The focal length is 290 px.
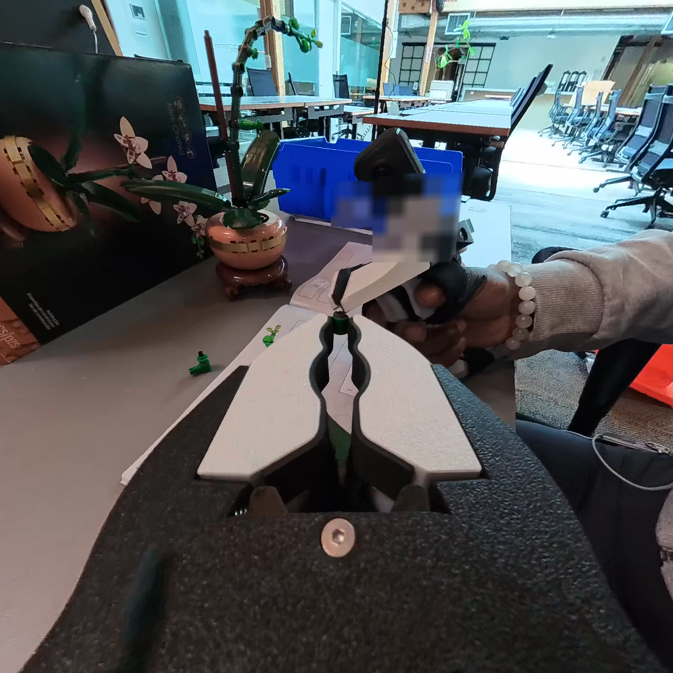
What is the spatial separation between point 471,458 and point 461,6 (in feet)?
25.235

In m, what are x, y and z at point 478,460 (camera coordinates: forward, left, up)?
(0.065, -0.033, -0.028)

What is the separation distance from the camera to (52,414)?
0.197 metres

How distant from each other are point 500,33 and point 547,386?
690.1 cm

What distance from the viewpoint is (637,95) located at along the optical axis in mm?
4687

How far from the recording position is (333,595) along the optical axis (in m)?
0.043

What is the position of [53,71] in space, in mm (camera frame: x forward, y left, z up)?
(205, 197, 186)

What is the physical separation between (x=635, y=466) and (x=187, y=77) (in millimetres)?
581

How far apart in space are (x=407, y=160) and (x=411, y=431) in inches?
8.31

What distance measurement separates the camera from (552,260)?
0.245 meters

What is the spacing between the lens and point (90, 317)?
10.78 inches

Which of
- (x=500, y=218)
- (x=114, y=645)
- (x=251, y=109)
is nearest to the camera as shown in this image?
(x=114, y=645)

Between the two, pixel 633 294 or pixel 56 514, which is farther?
pixel 633 294

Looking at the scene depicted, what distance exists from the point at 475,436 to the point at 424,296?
0.110 m

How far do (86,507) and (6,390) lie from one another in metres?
0.131

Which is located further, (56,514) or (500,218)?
(500,218)

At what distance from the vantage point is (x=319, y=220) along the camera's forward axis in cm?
49.4

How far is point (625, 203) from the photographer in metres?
2.691

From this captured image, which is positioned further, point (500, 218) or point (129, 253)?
point (500, 218)

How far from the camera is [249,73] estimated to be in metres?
3.057

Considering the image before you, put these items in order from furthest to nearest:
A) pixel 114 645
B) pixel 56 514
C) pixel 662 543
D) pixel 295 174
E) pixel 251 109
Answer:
pixel 251 109, pixel 295 174, pixel 662 543, pixel 56 514, pixel 114 645

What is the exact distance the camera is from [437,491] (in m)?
0.060

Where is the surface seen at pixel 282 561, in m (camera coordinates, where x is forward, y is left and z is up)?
(0.047, 0.009, -0.037)
